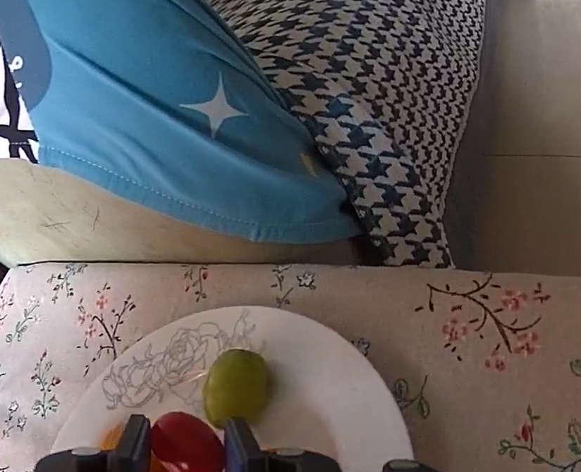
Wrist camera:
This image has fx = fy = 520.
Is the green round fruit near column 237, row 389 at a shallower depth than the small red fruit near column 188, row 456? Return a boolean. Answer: False
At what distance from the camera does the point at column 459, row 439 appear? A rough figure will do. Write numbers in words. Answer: Eighteen centimetres.
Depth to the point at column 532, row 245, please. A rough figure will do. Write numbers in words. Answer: Fifty-nine centimetres.
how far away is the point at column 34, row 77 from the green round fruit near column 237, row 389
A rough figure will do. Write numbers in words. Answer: Sixteen centimetres.
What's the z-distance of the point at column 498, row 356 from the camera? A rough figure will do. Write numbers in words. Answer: Nineteen centimetres.
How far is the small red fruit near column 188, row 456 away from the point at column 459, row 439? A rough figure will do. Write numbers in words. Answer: Eleven centimetres.
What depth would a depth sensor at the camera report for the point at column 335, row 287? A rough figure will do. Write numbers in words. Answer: Twenty-five centimetres.
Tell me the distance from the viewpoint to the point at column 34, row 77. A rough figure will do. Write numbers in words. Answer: Twenty-one centimetres.
